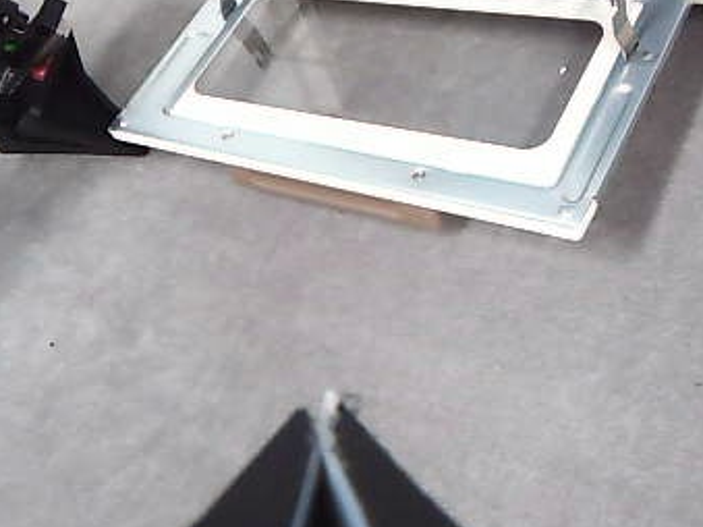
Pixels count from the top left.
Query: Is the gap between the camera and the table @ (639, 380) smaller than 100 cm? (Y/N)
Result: Y
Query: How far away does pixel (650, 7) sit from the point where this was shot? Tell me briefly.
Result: Pixel (650, 7) lies at roughly 46.7 cm from the camera.
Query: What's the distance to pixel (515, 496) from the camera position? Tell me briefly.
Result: From the viewpoint of this photo, pixel (515, 496) is 39.9 cm away.
